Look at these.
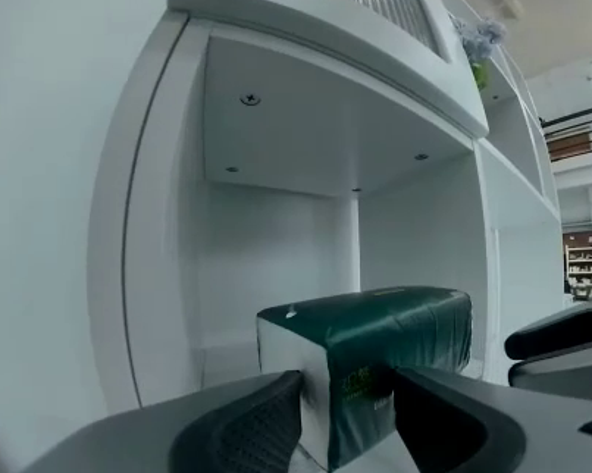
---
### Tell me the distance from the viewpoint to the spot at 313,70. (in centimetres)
approx. 13.5 centimetres

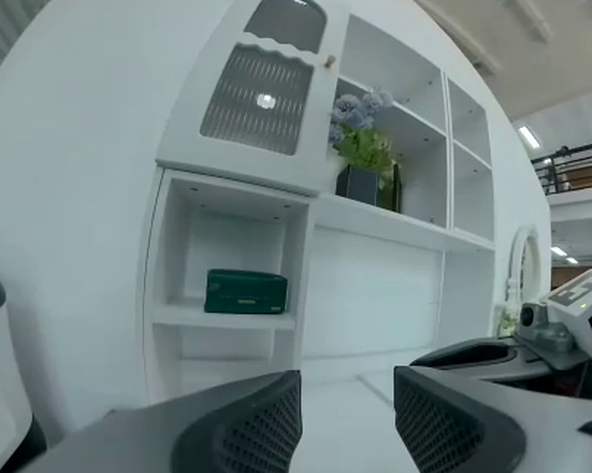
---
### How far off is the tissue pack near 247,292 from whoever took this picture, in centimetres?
approx. 43.0 centimetres

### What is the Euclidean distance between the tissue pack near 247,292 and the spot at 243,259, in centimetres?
approx. 22.0 centimetres

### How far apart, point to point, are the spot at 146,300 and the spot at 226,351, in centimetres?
approx. 33.2 centimetres

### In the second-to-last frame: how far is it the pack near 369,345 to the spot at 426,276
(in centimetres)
approx. 20.2 centimetres

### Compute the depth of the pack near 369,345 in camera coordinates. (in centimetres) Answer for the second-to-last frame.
approx. 8.3 centimetres

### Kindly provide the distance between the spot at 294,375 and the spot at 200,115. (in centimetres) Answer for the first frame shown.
approx. 18.4 centimetres

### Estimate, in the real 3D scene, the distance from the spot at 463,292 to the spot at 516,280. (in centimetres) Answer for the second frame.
approx. 77.9 centimetres

